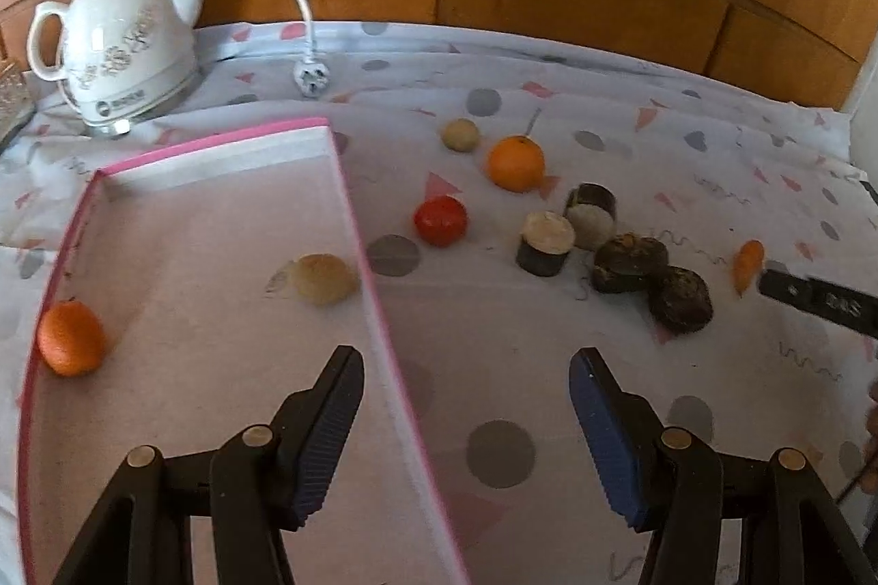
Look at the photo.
**Question:** Is the shallow pink-edged tray @ (178, 239) farther from the camera than the orange @ (515, 162), or is it the other way around?
**Answer:** The orange

**Question:** For my lab report, what is the width of the orange @ (515, 162) in inches?
**Answer:** 1.5 in

**Question:** Estimate the distance that separates the shallow pink-edged tray @ (178, 239) and the white electric kettle @ (125, 63). (Unit: inches)
**Answer:** 8.2 in

**Question:** For this image, determine the depth of the white electric kettle @ (125, 63). (Unit: inches)
**Answer:** 10.2 in

